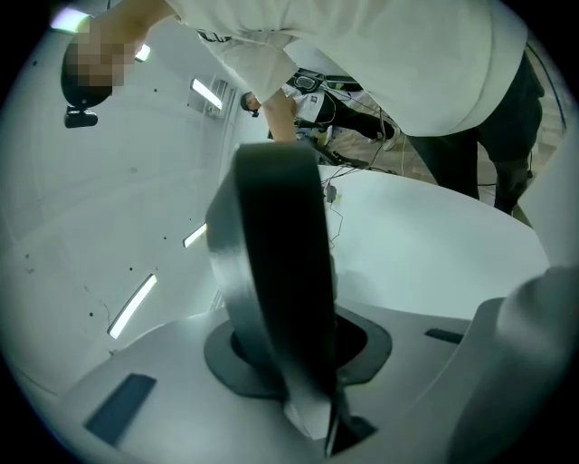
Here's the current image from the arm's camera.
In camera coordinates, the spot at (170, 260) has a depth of 2967 mm.
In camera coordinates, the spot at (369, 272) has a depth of 429 mm.
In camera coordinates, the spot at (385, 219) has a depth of 403 mm.
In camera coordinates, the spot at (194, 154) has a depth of 3106 mm.
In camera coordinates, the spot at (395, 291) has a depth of 301 mm.
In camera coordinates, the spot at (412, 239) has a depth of 287 mm.
